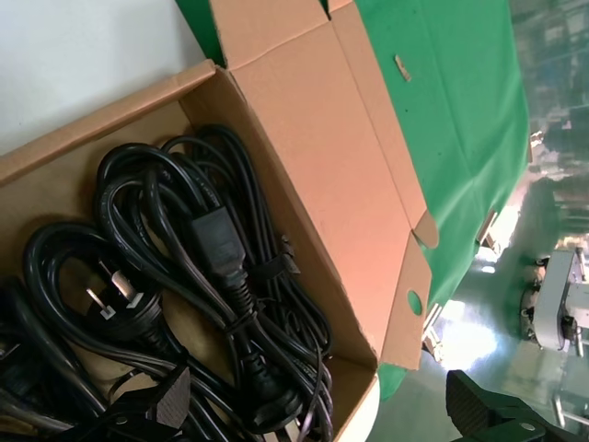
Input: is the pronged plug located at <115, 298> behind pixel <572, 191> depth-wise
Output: No
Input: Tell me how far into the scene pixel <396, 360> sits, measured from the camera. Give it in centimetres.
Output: It's 29.6 cm away.
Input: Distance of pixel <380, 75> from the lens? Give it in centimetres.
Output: That's 36.5 cm.
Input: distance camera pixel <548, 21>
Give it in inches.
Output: Somewhere near 124.9 in.
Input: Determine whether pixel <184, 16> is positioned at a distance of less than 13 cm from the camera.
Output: No
